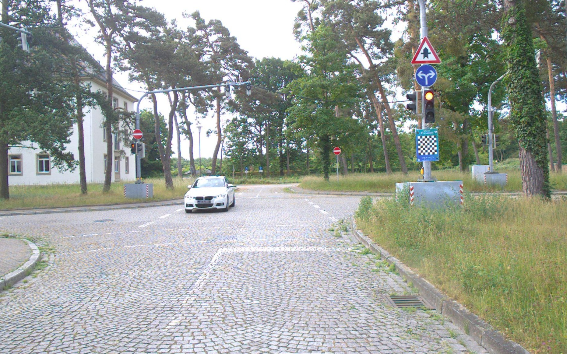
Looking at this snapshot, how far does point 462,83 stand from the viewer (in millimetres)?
39127

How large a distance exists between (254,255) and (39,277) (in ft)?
12.4

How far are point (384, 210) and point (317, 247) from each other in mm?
2284

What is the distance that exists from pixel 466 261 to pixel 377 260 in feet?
7.56

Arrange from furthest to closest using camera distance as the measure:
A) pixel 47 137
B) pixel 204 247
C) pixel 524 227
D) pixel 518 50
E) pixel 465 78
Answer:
pixel 465 78, pixel 47 137, pixel 518 50, pixel 204 247, pixel 524 227

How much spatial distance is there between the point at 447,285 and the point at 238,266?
3431 mm

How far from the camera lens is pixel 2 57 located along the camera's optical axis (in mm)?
25345

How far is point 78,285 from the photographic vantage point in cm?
749

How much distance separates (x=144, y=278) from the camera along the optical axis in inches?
298

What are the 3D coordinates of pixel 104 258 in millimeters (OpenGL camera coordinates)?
(-3662, -1584, -10083)

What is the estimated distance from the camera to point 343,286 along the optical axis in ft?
22.5

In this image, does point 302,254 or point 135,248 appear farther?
point 135,248

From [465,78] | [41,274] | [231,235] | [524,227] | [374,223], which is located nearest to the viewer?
[41,274]

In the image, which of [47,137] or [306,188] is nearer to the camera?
[47,137]

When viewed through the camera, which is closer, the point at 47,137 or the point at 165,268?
the point at 165,268

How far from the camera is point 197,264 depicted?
28.4 feet

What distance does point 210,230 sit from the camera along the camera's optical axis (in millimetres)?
13864

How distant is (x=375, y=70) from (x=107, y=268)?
37056mm

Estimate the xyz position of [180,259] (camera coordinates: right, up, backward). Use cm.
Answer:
(-189, -145, -909)

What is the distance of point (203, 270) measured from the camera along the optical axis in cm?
801

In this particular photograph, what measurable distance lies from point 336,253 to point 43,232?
10737 millimetres

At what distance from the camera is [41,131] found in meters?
25.4

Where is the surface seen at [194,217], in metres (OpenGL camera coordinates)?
(-3.37, -1.48, -18.71)
